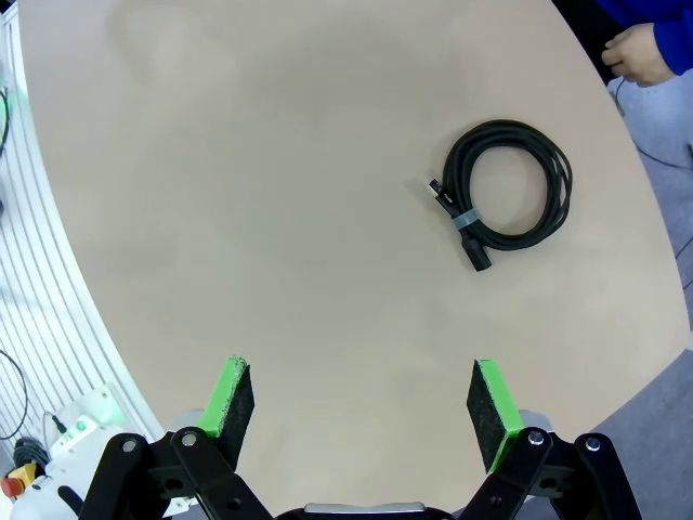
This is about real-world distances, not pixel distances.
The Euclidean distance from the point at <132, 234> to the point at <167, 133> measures 10.5 centimetres.
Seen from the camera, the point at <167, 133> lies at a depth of 34.1 centimetres.
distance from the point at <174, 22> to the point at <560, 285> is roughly 48.6 centimetres
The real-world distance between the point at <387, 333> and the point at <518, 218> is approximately 16.5 centimetres.
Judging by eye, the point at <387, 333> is 35.5 centimetres from the camera.
